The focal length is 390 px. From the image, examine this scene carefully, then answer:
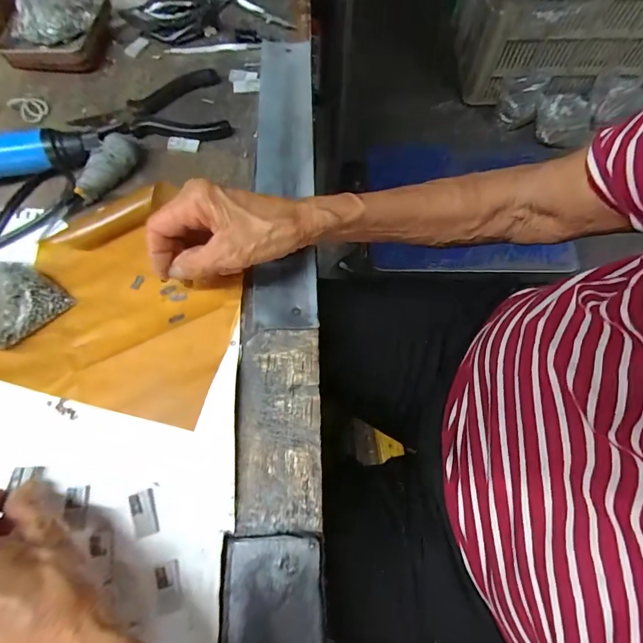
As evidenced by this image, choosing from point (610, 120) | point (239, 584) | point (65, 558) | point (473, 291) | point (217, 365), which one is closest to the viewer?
point (65, 558)

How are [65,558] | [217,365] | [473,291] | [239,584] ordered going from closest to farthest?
[65,558]
[239,584]
[217,365]
[473,291]

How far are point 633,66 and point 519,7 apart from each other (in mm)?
454

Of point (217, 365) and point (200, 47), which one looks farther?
point (200, 47)

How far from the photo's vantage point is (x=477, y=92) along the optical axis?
130.5 centimetres

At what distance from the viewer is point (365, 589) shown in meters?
0.358

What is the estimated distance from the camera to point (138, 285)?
1.033 feet

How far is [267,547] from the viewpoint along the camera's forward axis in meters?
0.236

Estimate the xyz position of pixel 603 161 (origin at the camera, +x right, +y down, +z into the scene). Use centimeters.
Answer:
(17.2, -9.7, 23.5)

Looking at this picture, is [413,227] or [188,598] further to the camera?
[413,227]

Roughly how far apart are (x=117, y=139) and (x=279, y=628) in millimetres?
395

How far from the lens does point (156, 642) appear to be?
226mm

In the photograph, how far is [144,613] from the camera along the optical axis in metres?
0.231

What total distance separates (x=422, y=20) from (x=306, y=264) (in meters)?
1.199

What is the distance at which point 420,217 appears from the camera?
11.85 inches

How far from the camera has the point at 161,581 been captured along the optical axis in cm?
23.7

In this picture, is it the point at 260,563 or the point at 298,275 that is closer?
the point at 260,563

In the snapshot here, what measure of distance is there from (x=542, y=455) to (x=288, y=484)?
16.2 cm

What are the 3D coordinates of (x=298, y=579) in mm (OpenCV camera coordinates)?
(-14, 152, 227)

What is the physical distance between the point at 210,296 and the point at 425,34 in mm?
1249

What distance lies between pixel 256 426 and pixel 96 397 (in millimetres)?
116

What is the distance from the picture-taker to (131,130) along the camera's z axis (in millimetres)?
378

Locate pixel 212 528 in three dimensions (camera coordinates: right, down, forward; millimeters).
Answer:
(-69, 131, 245)
